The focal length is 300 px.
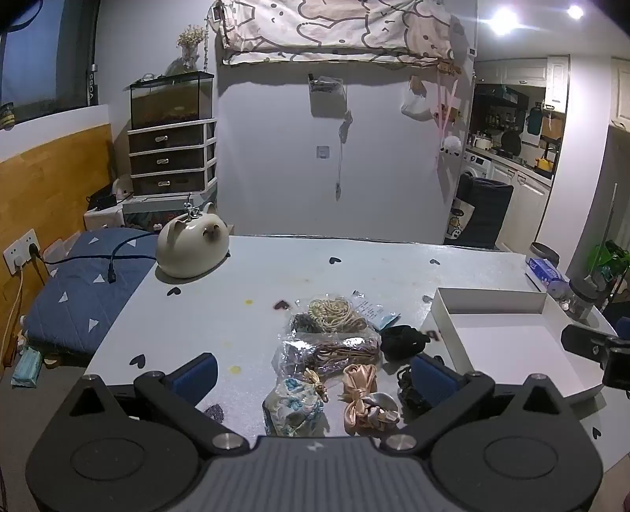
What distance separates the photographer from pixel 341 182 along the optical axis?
1265mm

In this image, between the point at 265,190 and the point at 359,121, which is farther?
the point at 265,190

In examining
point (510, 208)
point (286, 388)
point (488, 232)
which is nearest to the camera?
point (286, 388)

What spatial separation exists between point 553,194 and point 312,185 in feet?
5.831

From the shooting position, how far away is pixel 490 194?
4.330 ft

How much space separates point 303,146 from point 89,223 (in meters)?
0.986

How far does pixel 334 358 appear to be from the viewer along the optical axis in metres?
0.397

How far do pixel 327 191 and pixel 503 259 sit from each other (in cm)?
82.2

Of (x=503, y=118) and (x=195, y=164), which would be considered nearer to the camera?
(x=195, y=164)

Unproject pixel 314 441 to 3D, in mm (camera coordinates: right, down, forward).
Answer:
(0, 34, 58)

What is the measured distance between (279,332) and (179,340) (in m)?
0.165

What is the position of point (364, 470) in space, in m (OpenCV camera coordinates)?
(0.010, 0.036, 0.049)

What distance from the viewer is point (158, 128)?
2.870ft

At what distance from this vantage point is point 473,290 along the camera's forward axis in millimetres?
514

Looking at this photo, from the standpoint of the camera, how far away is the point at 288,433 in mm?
282

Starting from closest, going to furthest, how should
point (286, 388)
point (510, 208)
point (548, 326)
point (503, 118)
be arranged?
point (286, 388) < point (548, 326) < point (510, 208) < point (503, 118)

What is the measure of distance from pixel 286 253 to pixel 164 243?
0.279 metres

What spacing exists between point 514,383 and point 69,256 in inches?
48.62

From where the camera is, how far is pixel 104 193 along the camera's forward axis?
1.015 meters

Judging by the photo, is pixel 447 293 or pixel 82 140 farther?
pixel 82 140

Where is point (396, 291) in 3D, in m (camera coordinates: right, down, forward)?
(0.168, 0.012, 0.583)

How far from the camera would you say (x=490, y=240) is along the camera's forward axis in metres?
1.492

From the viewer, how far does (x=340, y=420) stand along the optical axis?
343 millimetres
